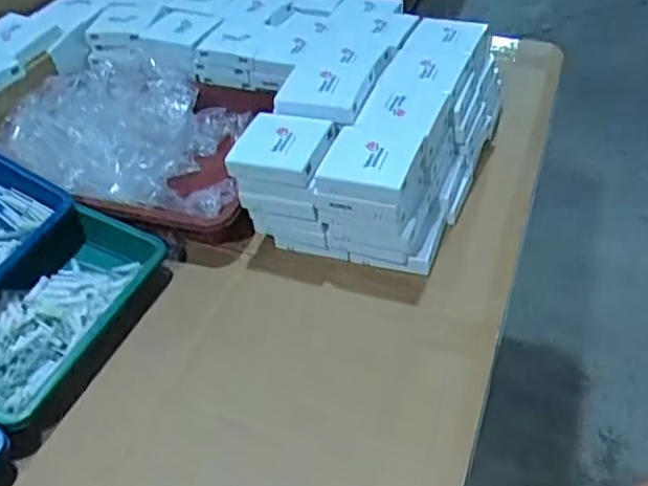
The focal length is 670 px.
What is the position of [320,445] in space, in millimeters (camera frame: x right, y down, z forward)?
(-3, 176, 584)

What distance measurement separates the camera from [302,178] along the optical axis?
0.644 metres

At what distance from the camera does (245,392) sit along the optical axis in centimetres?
63.0

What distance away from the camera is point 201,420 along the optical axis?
0.609 metres

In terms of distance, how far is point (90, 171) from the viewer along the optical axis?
0.755 m

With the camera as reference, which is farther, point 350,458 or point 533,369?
point 533,369

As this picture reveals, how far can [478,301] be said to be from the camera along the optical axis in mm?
672

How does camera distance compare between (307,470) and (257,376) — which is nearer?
(307,470)

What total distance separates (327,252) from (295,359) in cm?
12.7

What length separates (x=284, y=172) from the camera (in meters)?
0.645

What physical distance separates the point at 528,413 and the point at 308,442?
35.48 inches

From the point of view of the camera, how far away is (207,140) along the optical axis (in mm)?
868

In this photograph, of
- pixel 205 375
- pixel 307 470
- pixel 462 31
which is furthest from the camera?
pixel 462 31

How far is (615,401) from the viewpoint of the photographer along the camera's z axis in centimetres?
143.0

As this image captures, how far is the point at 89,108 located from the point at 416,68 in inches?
15.71

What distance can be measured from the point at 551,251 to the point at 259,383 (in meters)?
1.148

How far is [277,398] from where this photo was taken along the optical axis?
0.622 meters

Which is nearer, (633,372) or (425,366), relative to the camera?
(425,366)

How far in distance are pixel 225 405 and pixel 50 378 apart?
0.523 ft

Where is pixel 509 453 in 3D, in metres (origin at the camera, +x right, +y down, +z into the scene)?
(0.362, 0.409, 1.299)

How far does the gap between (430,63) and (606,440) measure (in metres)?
0.983

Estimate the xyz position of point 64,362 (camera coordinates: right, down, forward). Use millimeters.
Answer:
(-241, 111, 629)

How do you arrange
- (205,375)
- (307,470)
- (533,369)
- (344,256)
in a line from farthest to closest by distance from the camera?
(533,369)
(344,256)
(205,375)
(307,470)
